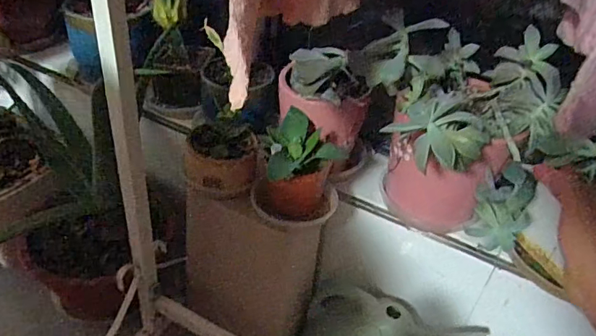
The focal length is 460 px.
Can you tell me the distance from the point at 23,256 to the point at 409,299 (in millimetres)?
649

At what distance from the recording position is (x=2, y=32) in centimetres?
91.7

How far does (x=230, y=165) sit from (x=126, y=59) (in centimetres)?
20.8

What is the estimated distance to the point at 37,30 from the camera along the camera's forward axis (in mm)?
963

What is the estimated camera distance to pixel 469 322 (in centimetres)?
74.7

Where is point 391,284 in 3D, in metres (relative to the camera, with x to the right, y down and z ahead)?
(0.158, 0.196, 0.783)

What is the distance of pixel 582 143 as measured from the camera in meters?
0.576

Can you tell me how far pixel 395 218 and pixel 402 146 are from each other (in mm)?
129

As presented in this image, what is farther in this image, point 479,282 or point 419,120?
point 479,282

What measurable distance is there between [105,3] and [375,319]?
590 mm

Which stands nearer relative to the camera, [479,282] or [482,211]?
[482,211]

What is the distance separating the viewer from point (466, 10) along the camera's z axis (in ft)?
2.239

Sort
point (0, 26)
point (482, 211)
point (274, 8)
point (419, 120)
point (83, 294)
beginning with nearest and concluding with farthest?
1. point (274, 8)
2. point (419, 120)
3. point (482, 211)
4. point (83, 294)
5. point (0, 26)

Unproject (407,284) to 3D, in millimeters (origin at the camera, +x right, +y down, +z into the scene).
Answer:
(182, 193, 770)

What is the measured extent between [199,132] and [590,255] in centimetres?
49.7

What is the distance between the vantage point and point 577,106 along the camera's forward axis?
0.217m

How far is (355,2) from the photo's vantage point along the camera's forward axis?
1.533 ft

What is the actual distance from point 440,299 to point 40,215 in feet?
2.237

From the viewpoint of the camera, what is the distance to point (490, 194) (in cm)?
58.7

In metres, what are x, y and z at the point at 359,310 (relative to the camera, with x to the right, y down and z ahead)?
(0.101, 0.234, 0.763)

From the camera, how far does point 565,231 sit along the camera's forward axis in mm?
391

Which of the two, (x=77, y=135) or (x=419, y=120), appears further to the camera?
(x=77, y=135)

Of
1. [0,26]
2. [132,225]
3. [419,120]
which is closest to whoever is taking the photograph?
[419,120]
